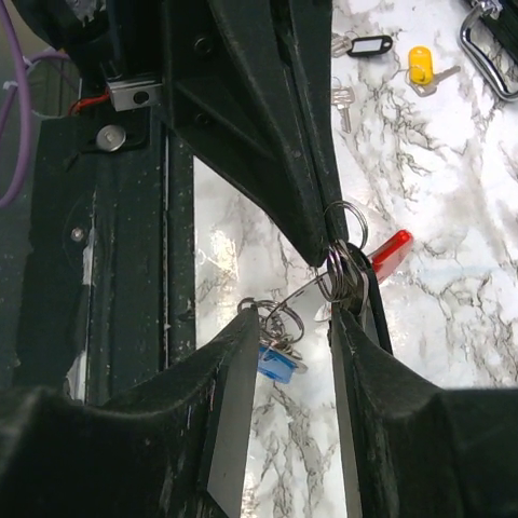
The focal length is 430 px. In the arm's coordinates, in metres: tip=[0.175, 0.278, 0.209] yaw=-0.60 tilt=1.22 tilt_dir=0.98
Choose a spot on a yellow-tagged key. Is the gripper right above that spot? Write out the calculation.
Yellow-tagged key: at (421, 72)
Going straight down, the gripper lands at: (318, 371)
Offset right in the picture ≈ 0.107 m
Offset up in the picture ≈ 0.278 m
Picture right, in the arm's axes = (cos(yaw), sin(yaw)) = (cos(-0.60), sin(-0.60)) = (0.825, -0.565)
Picture up, in the arm's axes = (-sin(yaw), cos(yaw)) = (0.565, 0.825)
Move = offset right · picture right + offset up · picture up = 0.107 · (0.825, -0.565) + 0.278 · (0.565, 0.825) = (0.245, 0.169) m
New position = tip + move = (0.175, 0.278) + (0.245, 0.169) = (0.420, 0.447) m
Distance to move = √(0.245² + 0.169²) = 0.298 m
Lined up (within 0.02 m)? 0.298 ≥ 0.02, so no
